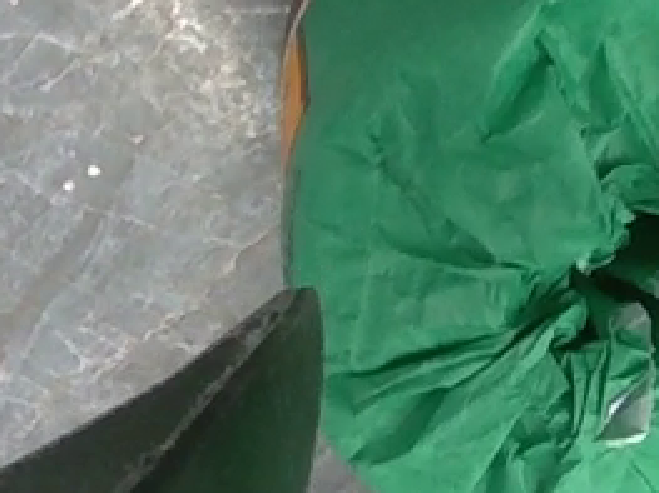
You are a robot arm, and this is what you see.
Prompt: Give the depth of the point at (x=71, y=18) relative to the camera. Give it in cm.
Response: 26.0 cm

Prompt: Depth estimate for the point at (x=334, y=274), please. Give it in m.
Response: 0.167 m

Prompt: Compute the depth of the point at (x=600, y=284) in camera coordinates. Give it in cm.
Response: 16.8 cm

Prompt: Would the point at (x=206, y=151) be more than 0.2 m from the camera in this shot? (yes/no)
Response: Yes

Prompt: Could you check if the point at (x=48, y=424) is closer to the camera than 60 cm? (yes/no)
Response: Yes

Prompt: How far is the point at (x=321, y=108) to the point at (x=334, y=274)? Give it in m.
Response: 0.025 m

